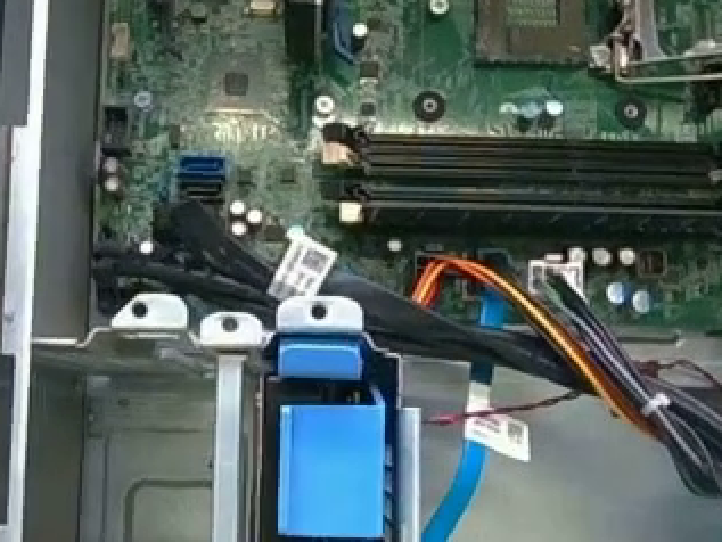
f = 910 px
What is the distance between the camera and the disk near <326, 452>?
7.0 in
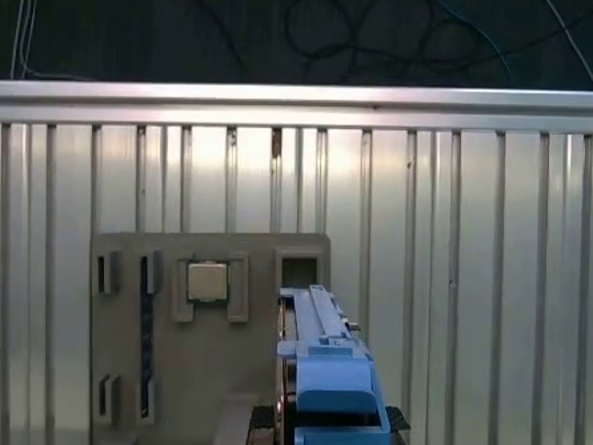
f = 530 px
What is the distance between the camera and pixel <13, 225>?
18.2 in
